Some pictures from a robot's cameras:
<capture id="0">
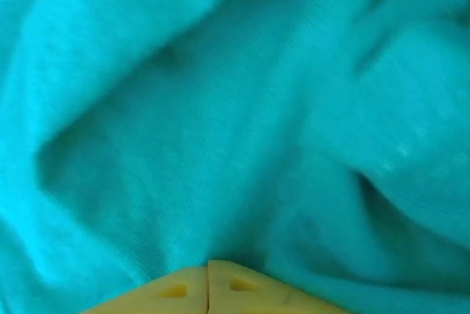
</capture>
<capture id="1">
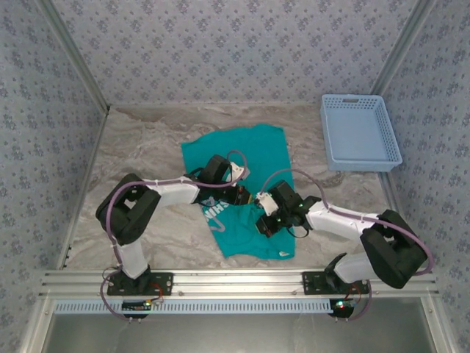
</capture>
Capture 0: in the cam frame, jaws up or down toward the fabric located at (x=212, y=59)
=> up
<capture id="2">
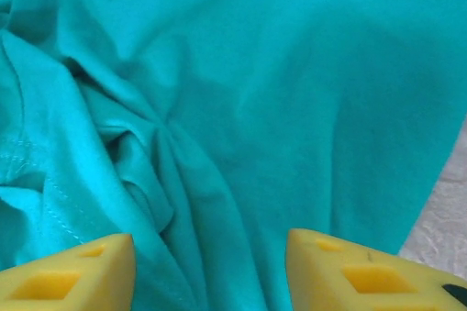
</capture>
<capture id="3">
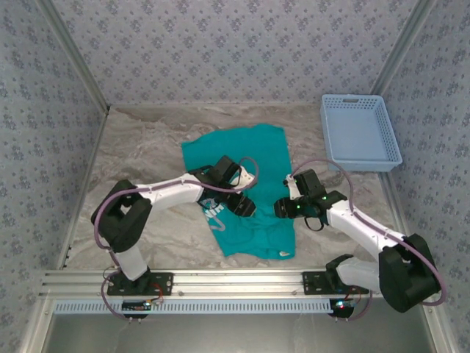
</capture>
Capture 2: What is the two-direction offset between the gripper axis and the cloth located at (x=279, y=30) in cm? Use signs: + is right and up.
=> (+2.5, +4.4)
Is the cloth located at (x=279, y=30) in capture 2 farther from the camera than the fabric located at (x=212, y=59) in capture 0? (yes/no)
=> yes
